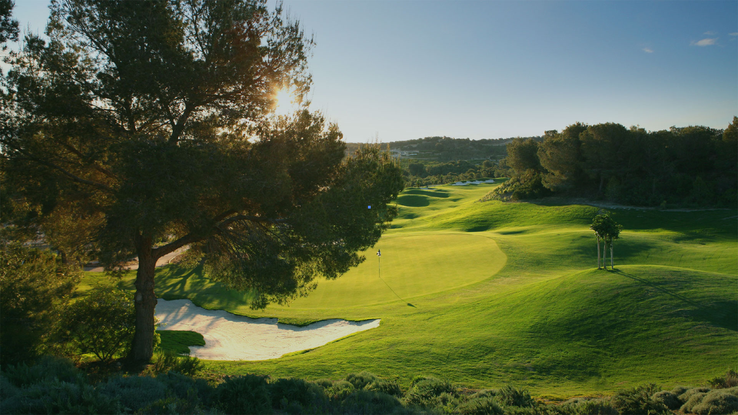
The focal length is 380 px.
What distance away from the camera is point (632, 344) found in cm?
1093

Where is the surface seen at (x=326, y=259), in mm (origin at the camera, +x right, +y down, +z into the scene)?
(-1142, 1414, 10188)

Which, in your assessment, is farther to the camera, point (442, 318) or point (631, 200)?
point (631, 200)

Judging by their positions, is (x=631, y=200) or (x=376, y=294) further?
(x=631, y=200)

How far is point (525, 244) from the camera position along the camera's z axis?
25750mm

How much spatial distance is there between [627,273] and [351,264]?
11269mm

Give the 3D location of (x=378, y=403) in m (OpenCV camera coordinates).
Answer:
(0.18, 3.65, 6.98)

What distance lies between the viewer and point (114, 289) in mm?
11031

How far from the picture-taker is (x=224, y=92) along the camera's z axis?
31.7 ft

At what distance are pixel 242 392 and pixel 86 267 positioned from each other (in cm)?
3501

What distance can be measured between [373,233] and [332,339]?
6812mm

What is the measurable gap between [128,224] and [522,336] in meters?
11.5

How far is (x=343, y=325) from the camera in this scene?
16.4 meters

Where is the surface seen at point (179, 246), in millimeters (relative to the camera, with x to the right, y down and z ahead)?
(-5153, 1049, 10195)

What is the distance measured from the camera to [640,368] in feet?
32.6

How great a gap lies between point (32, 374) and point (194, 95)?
6354 mm

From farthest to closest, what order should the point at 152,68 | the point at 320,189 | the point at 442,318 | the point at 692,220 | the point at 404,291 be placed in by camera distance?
1. the point at 692,220
2. the point at 404,291
3. the point at 442,318
4. the point at 320,189
5. the point at 152,68

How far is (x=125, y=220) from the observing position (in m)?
7.81

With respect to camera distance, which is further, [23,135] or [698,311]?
[698,311]

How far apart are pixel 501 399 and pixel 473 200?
173 feet

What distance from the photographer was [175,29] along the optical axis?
869cm

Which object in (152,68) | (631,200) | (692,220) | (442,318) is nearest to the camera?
(152,68)

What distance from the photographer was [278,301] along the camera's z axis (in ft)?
33.7
